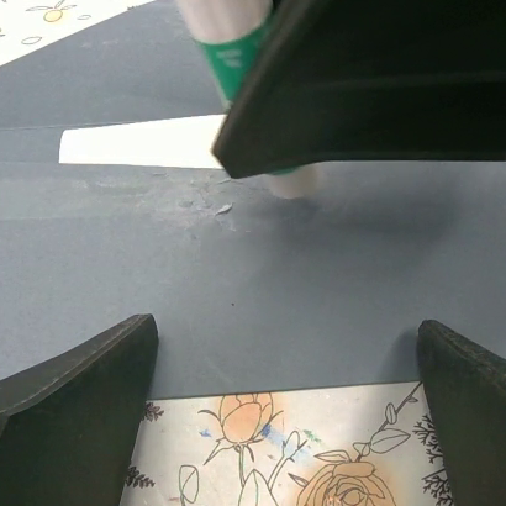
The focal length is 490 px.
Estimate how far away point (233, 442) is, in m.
0.140
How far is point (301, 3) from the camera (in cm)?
9.3
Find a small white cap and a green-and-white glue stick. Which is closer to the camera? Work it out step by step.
Small white cap: at (298, 183), depth ≈ 15.4 cm
Green-and-white glue stick: at (223, 6), depth ≈ 9.9 cm
Compare the depths: 9.9 < 15.4
Answer: green-and-white glue stick
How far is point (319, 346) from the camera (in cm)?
15.2
